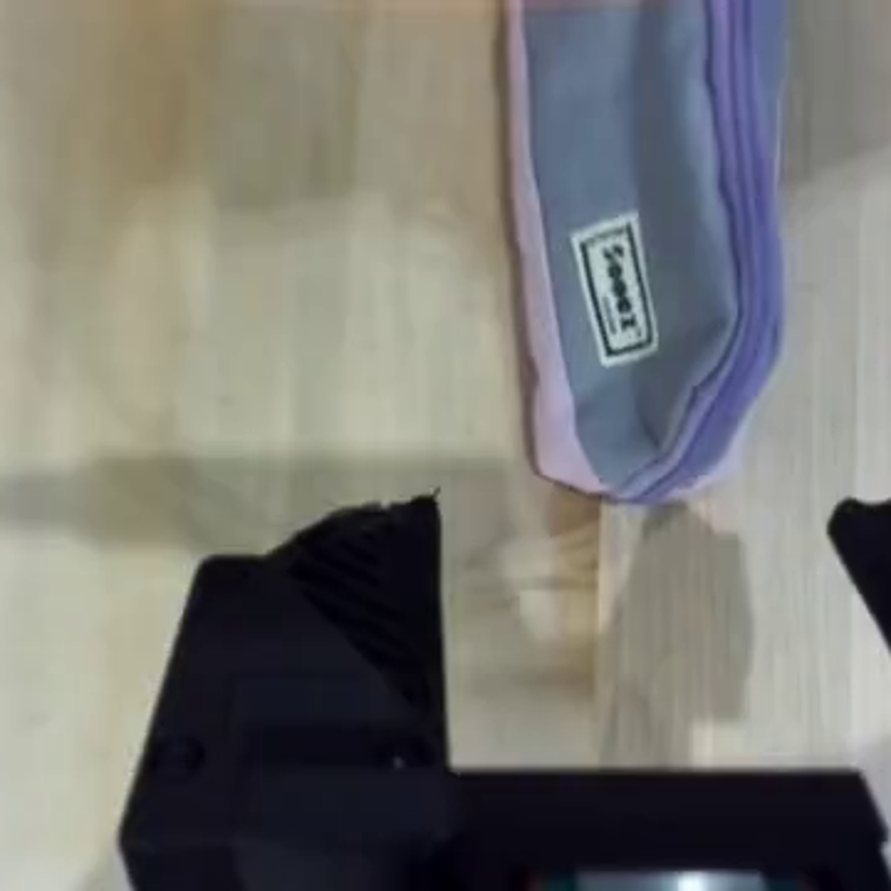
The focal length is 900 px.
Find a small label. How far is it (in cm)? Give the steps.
Position in the image: (607, 246)
Opposite edges: (603, 224), (635, 359)
Span in pixels = sqrt((635 - 603)^2 + (359 - 224)^2) = 139 px
Real span: about 3.9 cm
Distance from the camera = focal length * real span / span in pixels = 900 * 3.9 / 139 = 25.3 cm
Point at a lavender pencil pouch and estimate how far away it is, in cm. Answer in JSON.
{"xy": [647, 75], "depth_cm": 24.6}
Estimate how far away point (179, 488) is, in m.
0.29
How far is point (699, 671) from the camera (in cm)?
30.8
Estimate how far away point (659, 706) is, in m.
0.31
